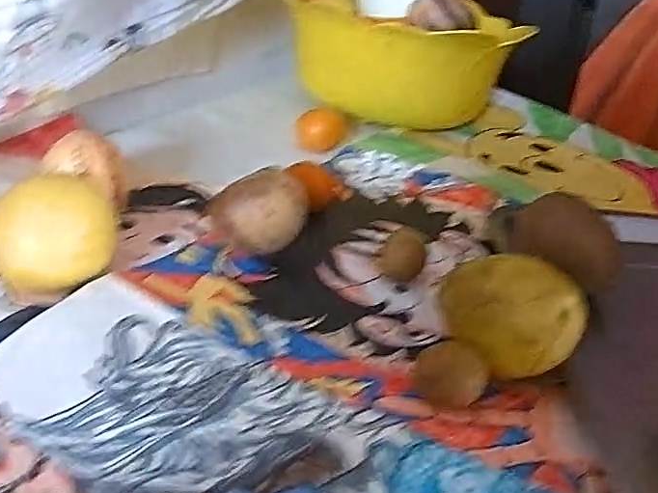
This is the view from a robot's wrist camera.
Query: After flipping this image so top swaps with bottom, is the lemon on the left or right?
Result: left
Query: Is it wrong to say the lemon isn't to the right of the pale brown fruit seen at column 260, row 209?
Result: no
